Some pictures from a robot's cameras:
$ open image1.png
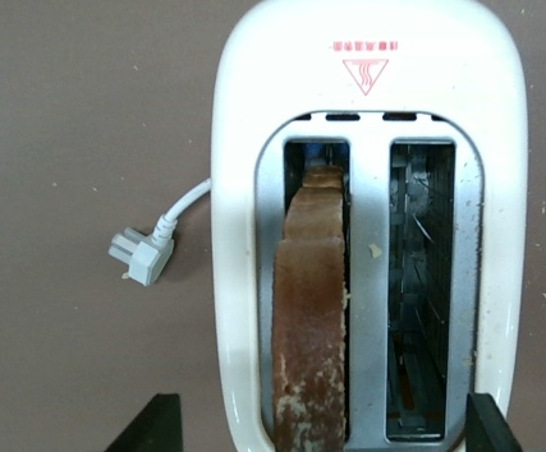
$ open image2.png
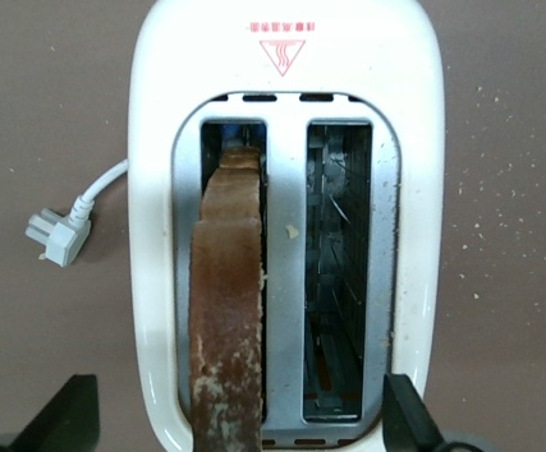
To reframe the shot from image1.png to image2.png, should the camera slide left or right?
Right
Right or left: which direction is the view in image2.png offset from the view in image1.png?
Right
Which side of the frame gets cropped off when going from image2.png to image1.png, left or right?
Right
